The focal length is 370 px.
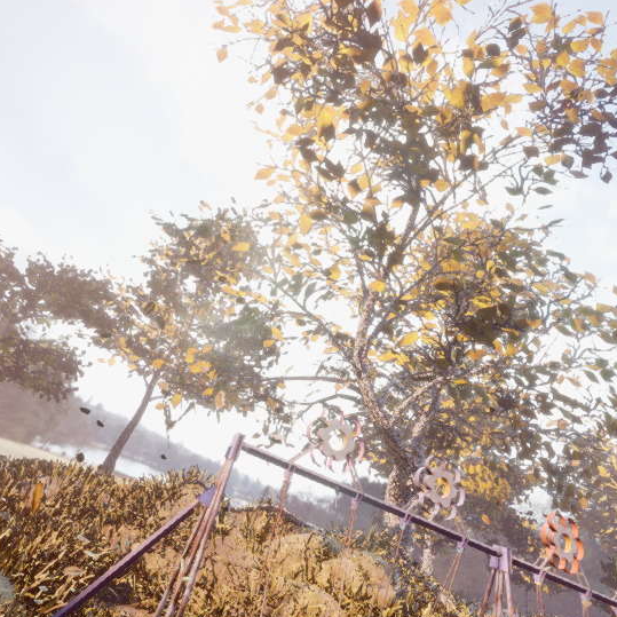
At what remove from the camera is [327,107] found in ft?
58.8

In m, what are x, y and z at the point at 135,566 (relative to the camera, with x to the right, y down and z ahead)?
(-7.13, 10.60, 14.36)

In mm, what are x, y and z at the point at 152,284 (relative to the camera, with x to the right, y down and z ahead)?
(-13489, -2026, 30972)

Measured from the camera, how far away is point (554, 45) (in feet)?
51.3

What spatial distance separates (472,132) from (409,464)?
1696cm

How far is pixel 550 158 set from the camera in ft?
45.8

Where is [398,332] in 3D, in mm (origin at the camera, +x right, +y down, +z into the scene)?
(5780, 1602, 24013)

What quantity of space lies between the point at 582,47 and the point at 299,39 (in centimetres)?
867

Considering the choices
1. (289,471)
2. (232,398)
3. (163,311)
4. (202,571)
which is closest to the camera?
(289,471)

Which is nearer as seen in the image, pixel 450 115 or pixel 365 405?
pixel 450 115

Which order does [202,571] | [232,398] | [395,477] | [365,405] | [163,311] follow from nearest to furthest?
1. [202,571]
2. [365,405]
3. [395,477]
4. [232,398]
5. [163,311]

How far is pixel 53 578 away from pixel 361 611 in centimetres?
1076

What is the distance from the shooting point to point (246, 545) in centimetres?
1556

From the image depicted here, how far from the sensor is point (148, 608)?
43.9 ft

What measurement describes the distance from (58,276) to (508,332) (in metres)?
39.7

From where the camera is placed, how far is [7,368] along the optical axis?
102ft

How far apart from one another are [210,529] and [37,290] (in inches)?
1515

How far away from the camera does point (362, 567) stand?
16850 mm

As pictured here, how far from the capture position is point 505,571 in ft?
23.8

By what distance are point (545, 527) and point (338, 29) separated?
1794 cm

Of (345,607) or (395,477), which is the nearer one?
(345,607)

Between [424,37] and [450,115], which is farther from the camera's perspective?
[424,37]

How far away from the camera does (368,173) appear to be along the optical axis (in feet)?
57.0
